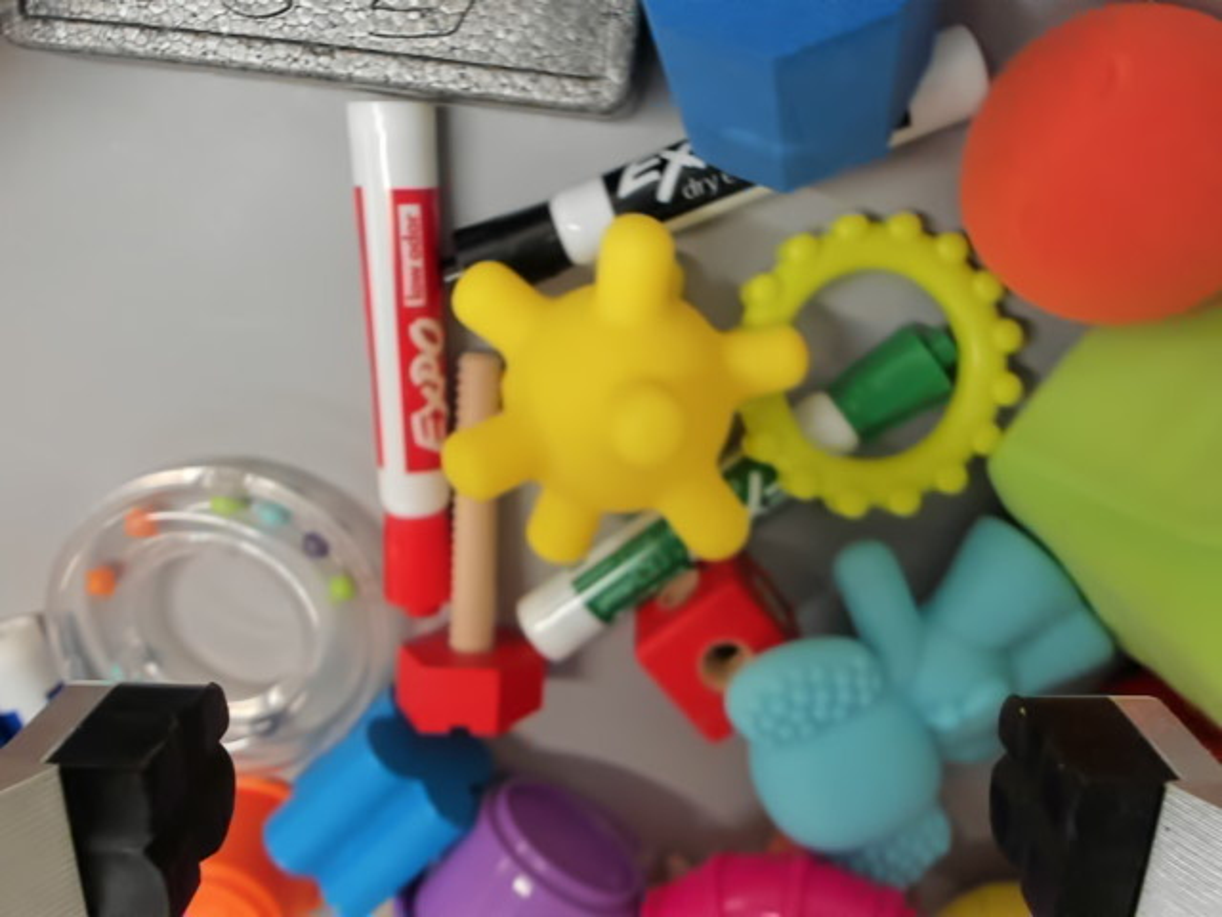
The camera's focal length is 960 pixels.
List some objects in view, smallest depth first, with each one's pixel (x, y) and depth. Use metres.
- orange ball: [1091, 184]; 0.173 m
- yellow knobbly ball: [619, 394]; 0.179 m
- red dry erase marker: [394, 153]; 0.206 m
- black dry erase marker: [674, 186]; 0.207 m
- yellow-green teething ring: [969, 298]; 0.220 m
- light blue rubber toy: [850, 740]; 0.220 m
- green dry erase marker: [911, 373]; 0.221 m
- red wooden block: [692, 644]; 0.226 m
- red wooden block: [440, 688]; 0.232 m
- purple plastic cup: [535, 849]; 0.236 m
- light blue rubber toy: [377, 809]; 0.239 m
- orange ball: [138, 522]; 0.247 m
- orange ball: [100, 581]; 0.253 m

